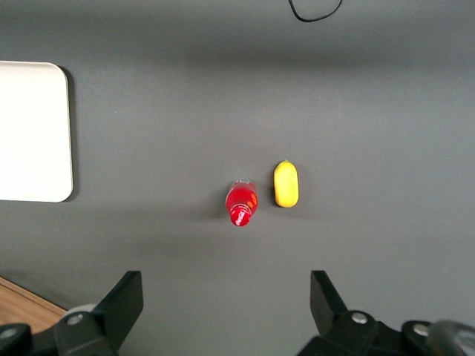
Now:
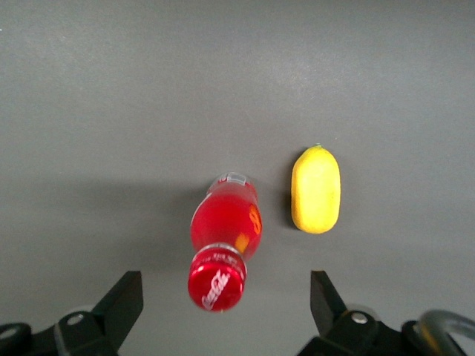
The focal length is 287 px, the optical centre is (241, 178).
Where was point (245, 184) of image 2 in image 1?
[249, 183]
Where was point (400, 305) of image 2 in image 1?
[344, 248]
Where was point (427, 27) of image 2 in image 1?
[340, 93]
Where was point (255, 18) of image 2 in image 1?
[247, 96]
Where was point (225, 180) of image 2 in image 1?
[238, 182]
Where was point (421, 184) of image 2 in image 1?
[347, 176]
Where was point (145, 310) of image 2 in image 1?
[197, 260]
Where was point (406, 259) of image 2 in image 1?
[344, 220]
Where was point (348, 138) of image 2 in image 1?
[303, 154]
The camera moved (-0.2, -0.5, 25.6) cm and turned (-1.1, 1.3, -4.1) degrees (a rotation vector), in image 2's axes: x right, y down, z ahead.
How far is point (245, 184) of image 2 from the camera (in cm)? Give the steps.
Match in image 1: (249, 183)
Lens distortion: small
Without the rotation = (249, 183) rotated by (1.1, -1.3, 4.1) degrees = (242, 178)
Parallax in y = 178 - 184 = -6 px, too small to triangulate
Depth: about 28.3 cm
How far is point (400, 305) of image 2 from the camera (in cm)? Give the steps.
Match in image 1: (344, 248)
Lens distortion: small
Without the rotation = (344, 248) rotated by (1.1, -1.3, 4.1) degrees = (331, 249)
Parallax in x = 331 - 400 = -69 px
Pixels from centre = 331 - 241 = 90 px
Depth = (focal length * move right - pixels from centre * move ahead) / parallax = (287 * (-0.2) - 90 * 25.6) / (-69) = (-57.4 - 2304) / (-69) = -2361.4 / (-69) = 34.2 cm
